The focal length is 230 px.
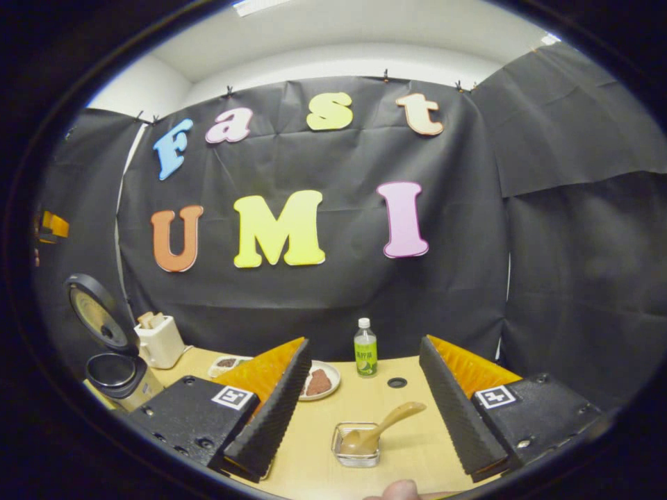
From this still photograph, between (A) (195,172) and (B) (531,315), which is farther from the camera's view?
(A) (195,172)

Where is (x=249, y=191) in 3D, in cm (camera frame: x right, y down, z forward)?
(-34.3, -26.6, 82.7)

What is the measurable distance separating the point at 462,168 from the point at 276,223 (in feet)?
2.65

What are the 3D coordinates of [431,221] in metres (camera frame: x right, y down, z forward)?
(0.364, -0.122, 0.767)

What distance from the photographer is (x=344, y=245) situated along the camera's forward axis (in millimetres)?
798

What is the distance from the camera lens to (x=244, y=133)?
2.701 ft

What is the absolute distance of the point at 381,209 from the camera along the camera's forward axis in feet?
2.59

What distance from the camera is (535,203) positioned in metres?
0.56

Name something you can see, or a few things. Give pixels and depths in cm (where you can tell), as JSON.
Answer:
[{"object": "wooden table", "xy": [404, 455]}, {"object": "rice cooker", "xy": [115, 372]}, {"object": "wire chopstick holder", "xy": [357, 444]}, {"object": "small divided dish", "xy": [225, 362], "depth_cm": 62.3}, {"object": "wooden spoon", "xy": [381, 426]}, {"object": "white toaster", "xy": [159, 341]}]

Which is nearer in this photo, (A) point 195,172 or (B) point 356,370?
(B) point 356,370

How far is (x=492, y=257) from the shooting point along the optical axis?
2.373 ft

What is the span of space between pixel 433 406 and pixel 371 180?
2.794 ft

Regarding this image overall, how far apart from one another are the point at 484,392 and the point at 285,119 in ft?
3.60

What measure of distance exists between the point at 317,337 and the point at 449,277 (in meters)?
0.57

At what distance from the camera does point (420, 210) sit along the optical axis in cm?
77.3

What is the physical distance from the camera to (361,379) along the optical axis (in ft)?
1.74

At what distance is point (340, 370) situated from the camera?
59.4 centimetres

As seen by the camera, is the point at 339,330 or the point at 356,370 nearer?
the point at 356,370
